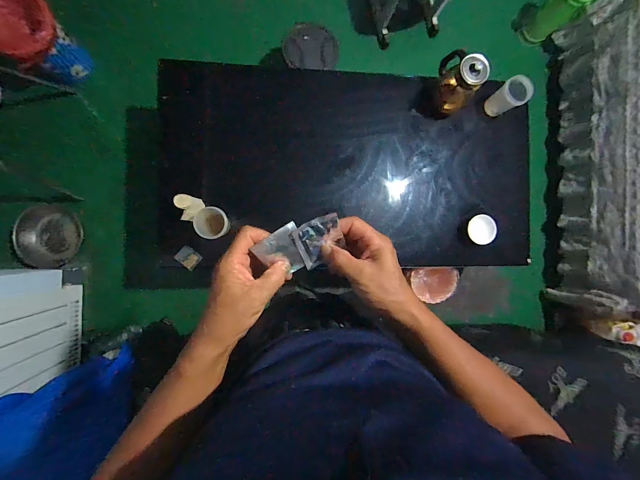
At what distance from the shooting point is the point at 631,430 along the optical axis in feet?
3.949

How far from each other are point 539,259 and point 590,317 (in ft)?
1.151

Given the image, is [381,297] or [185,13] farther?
[185,13]

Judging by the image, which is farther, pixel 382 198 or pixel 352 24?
pixel 352 24

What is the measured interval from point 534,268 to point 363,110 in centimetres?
135.2

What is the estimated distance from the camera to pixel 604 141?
1.358 meters

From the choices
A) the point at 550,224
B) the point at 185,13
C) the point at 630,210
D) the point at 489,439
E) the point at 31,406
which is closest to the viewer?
the point at 489,439

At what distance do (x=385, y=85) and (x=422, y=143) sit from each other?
25.0 centimetres

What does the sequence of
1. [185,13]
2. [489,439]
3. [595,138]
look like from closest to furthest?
[489,439]
[185,13]
[595,138]

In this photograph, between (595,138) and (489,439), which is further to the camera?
(595,138)

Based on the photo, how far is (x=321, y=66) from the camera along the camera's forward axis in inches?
48.57

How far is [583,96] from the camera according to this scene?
1490 mm

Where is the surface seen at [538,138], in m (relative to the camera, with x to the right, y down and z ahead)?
(1.275, -0.594, 1.719)

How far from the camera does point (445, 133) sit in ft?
3.708

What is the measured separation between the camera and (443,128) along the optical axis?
112.8 cm

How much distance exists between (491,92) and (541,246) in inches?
37.98

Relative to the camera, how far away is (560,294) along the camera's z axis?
1.534 m

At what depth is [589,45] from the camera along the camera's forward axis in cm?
146.2

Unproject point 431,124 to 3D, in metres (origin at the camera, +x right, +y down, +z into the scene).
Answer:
(0.421, -0.439, 1.113)

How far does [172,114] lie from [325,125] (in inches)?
19.49

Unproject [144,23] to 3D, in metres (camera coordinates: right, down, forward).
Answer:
(-0.483, -0.595, 0.809)

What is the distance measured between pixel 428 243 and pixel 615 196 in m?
0.925

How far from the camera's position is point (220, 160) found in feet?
3.322
